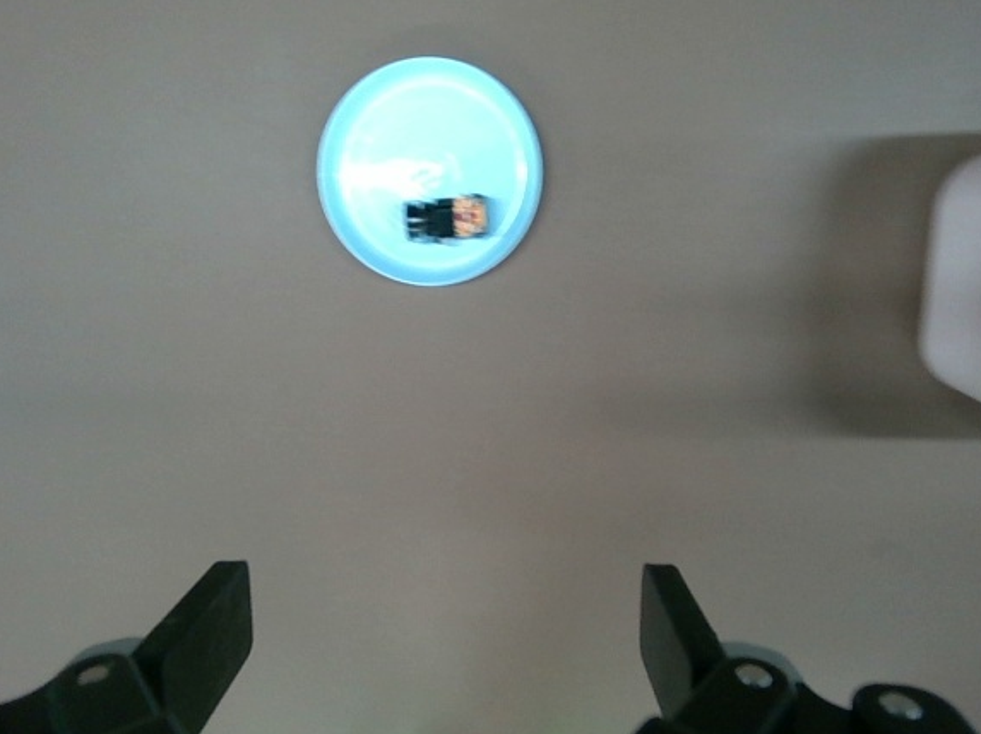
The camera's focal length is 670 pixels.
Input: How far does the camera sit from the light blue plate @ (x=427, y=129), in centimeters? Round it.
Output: 56 cm
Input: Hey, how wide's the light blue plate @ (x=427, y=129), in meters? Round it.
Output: 0.19 m
